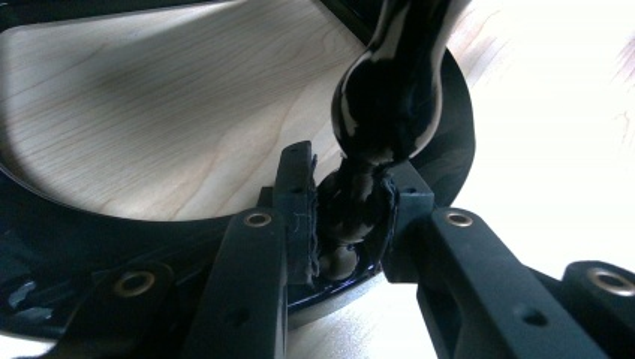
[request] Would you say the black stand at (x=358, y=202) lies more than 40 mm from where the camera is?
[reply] Yes
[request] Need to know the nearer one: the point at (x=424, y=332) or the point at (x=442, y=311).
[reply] The point at (x=442, y=311)
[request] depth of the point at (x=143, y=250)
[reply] 98 mm
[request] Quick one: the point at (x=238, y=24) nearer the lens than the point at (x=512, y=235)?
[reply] No
